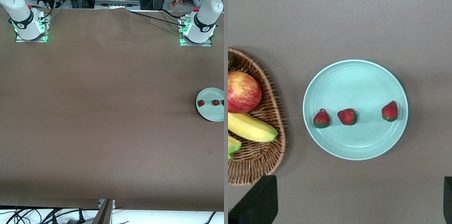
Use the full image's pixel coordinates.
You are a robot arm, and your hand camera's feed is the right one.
Q: need width of the plate located at (355, 80)
Give it in millimetres. No need to be exact.
A: 199 mm
